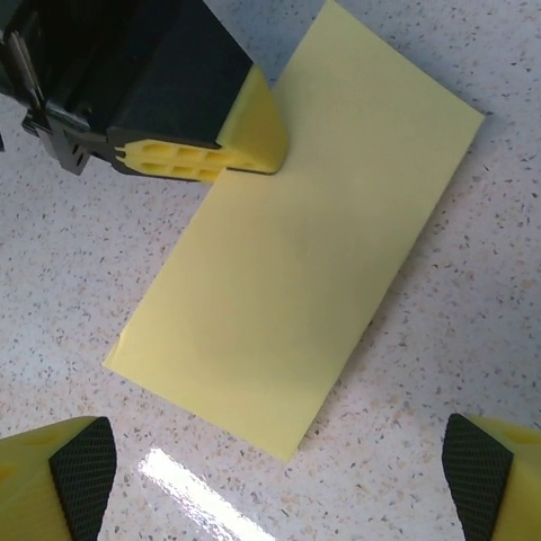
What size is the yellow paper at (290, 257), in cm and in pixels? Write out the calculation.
Actual size ≈ 18.5 cm
Edge pixels: (195, 413), (409, 63)
Apparent size = √((409 − 195)² + (413 − 63)²) = 410 px
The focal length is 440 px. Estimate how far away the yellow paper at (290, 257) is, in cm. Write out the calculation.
Depth = focal length × actual size / apparent size = 440 × 18.5 / 410 = 19.9 cm
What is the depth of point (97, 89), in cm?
14.8
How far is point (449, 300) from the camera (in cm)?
21.2
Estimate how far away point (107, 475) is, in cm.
9.0
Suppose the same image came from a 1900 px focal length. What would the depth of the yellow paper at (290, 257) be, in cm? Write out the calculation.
Depth = focal length × actual size / apparent size = 1900 × 18.5 / 410 = 85.7 cm
